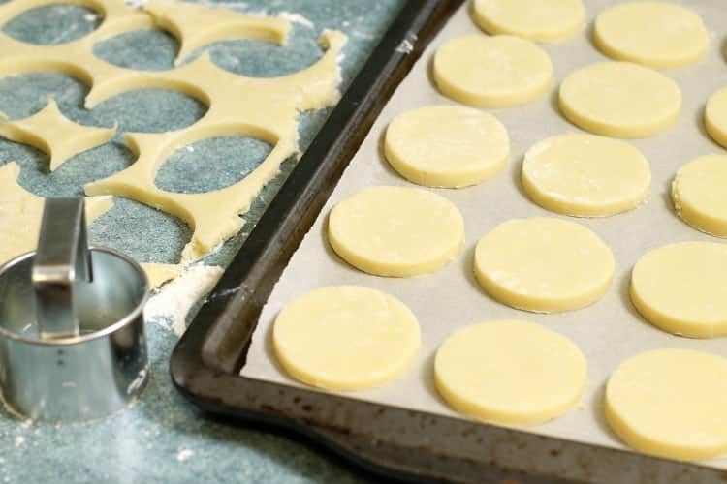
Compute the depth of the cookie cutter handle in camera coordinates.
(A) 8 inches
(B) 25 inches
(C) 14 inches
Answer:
B
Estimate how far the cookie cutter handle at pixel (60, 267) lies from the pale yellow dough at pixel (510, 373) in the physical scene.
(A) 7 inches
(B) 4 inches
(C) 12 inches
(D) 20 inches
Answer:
A
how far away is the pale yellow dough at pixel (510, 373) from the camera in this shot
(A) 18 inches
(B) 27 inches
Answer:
B
